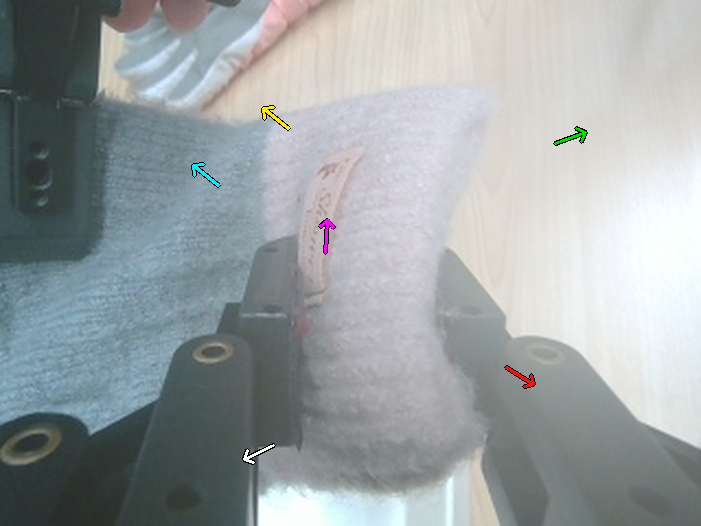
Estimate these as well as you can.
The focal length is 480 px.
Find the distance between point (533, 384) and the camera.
68 mm.
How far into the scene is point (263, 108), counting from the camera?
381 mm.
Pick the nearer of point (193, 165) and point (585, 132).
Point (193, 165).
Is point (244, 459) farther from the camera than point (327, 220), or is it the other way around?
Point (327, 220).
